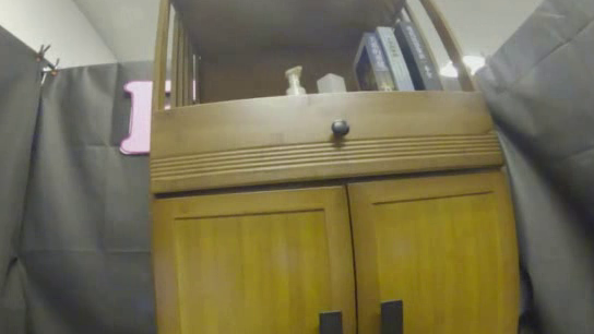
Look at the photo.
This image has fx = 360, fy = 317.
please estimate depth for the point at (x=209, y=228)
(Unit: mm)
approximately 395 mm

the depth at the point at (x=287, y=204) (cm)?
approximately 41.8 cm

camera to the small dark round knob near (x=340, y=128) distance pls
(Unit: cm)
approximately 44.3 cm

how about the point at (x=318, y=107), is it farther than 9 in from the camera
yes

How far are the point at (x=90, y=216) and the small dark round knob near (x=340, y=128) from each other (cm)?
approximately 75.2 cm

